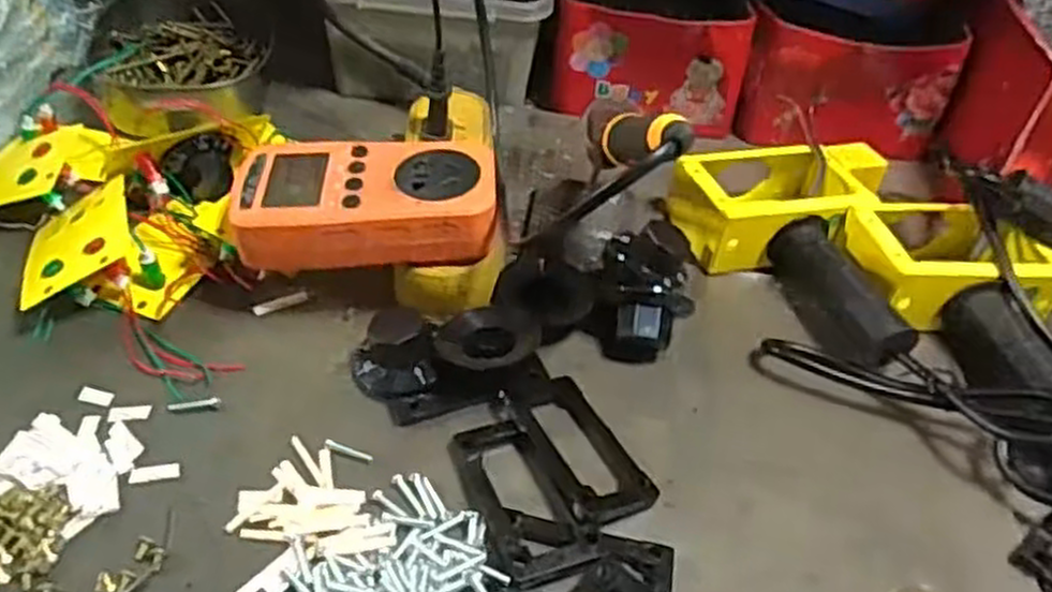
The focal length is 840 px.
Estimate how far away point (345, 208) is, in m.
0.41
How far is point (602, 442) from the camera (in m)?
0.37
